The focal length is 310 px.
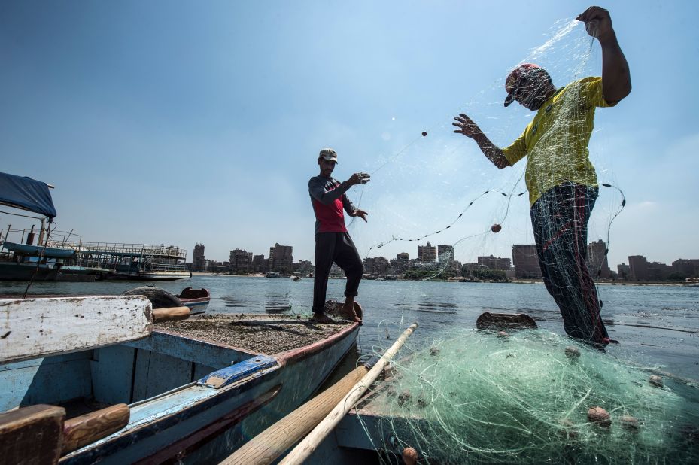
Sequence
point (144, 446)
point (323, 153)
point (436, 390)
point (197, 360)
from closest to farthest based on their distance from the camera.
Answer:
1. point (144, 446)
2. point (436, 390)
3. point (197, 360)
4. point (323, 153)

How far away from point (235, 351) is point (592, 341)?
3299 mm

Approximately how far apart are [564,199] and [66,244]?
183 feet

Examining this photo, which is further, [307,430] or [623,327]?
[623,327]

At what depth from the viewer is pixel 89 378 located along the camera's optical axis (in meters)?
3.38

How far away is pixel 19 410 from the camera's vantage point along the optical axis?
82 centimetres

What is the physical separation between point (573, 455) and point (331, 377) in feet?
12.7

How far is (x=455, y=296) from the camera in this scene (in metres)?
27.0

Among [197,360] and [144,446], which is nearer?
[144,446]

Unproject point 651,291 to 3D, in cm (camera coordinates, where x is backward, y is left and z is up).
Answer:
(-4494, -4444, -870)

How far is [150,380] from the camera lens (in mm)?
3037

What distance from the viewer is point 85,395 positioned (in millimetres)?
3359

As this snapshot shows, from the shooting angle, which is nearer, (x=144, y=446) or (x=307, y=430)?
(x=144, y=446)

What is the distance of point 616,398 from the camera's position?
2.01m

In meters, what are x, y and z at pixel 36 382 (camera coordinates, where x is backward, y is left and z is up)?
(-3.06, 3.14, -1.51)

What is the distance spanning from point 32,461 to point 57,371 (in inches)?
130

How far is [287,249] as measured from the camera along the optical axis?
69125 millimetres

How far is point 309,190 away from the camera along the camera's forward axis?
198 inches

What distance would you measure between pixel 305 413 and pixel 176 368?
1619mm

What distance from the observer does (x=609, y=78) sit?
255 centimetres

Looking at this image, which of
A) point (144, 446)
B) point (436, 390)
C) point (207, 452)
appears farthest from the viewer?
point (436, 390)

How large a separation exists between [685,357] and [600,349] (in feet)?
18.2

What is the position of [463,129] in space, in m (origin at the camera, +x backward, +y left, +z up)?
(-4.33, -1.62, 1.46)
